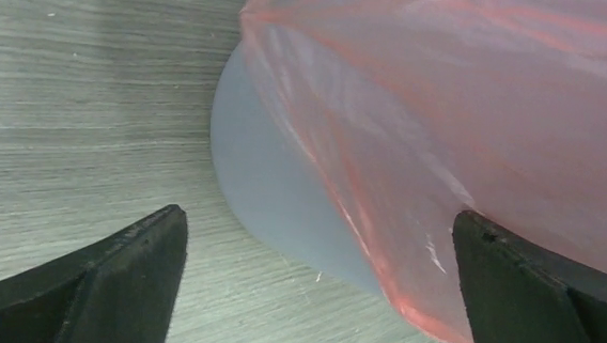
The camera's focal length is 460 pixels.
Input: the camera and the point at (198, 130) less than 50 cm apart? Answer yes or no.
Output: Yes
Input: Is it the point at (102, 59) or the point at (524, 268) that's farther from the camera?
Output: The point at (102, 59)
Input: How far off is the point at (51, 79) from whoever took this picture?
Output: 24.5 cm
